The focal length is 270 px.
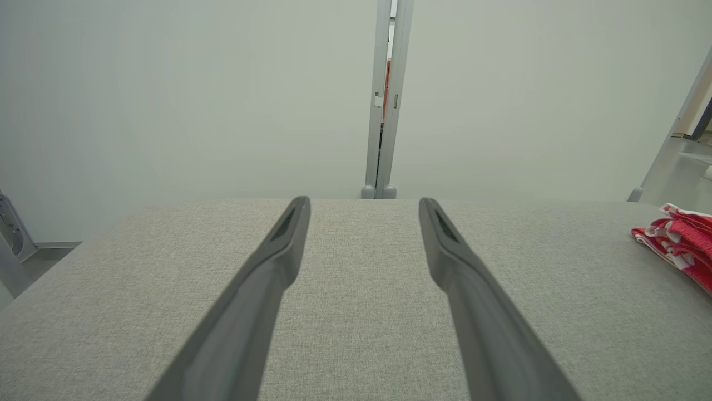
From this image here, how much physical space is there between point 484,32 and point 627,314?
65.0 centimetres

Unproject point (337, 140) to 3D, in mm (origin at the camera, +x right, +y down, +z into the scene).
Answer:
(-49, -140, 739)

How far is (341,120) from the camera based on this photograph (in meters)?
0.717

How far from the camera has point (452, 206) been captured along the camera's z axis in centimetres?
47.0

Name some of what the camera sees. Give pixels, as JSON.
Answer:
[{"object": "garment", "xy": [681, 239]}]

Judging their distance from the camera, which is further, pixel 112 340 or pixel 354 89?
pixel 354 89

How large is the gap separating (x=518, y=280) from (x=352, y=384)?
217 mm

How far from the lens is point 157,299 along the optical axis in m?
0.263

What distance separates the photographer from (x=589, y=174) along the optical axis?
884mm

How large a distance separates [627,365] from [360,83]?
0.664 meters

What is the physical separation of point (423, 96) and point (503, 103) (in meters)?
0.231

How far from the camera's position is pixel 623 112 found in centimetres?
79.6

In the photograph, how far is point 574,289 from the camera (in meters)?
0.295

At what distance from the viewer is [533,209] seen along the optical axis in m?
0.478

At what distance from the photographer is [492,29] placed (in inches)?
25.77

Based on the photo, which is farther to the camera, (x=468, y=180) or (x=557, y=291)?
(x=468, y=180)

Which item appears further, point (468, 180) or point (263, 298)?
point (468, 180)

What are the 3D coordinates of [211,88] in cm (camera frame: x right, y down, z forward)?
(-34.7, -24.8, 64.4)
